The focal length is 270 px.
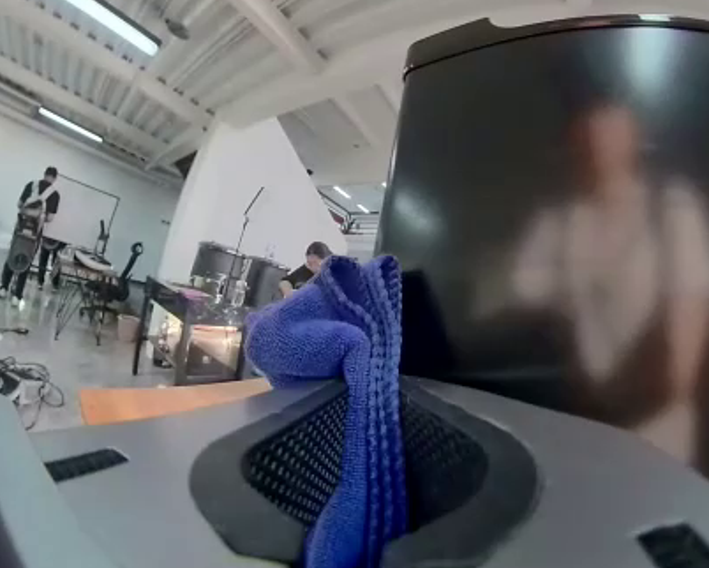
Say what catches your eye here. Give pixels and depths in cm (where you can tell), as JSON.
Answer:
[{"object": "glossy fridge door", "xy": [646, 269]}, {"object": "cloth", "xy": [351, 373], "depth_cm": 9.8}]

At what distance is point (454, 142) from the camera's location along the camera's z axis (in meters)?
0.11

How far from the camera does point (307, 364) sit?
0.338 feet

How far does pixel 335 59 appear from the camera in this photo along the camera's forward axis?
1684mm

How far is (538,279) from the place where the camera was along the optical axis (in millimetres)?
84

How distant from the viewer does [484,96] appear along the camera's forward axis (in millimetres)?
102

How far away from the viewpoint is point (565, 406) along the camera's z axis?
0.242 ft

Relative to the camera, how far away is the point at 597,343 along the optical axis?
70mm

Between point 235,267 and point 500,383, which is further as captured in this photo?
point 235,267

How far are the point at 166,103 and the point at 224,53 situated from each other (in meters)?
1.09

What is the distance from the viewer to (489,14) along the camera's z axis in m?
1.04

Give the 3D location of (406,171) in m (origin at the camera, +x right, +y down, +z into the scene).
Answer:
(0.026, -0.056, 0.124)

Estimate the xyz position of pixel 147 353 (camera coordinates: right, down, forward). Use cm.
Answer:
(-217.9, 79.1, 245.7)

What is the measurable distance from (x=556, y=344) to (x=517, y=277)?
2.8cm

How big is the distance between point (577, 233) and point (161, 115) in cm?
439.5

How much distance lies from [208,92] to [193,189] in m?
1.12

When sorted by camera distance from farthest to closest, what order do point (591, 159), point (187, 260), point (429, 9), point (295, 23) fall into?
point (187, 260)
point (295, 23)
point (429, 9)
point (591, 159)

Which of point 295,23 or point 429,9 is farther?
point 295,23
